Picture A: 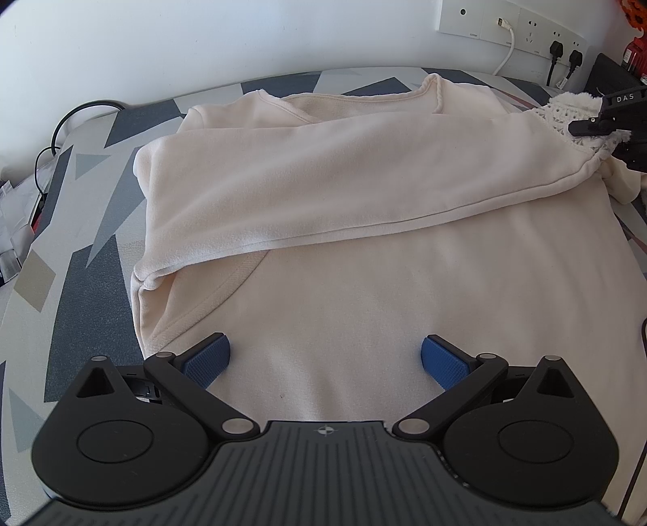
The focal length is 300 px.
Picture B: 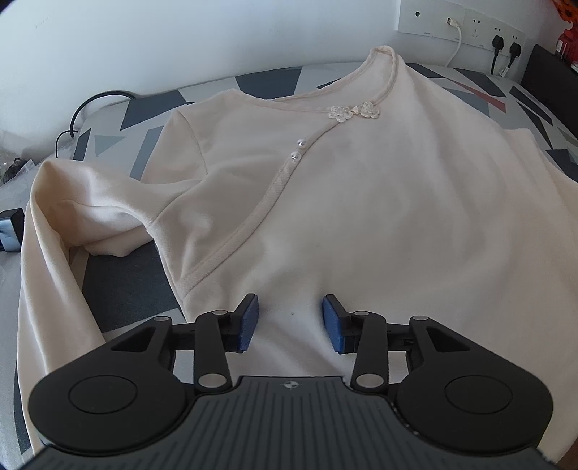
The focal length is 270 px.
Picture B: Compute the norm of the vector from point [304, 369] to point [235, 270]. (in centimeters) 7.5
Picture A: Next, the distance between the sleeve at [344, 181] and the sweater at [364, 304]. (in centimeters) 8.3
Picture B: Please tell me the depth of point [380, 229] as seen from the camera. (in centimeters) 18.9
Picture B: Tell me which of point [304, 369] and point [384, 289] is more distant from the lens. point [384, 289]
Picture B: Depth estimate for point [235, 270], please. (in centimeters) 17.1
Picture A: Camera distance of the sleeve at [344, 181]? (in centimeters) 19.3
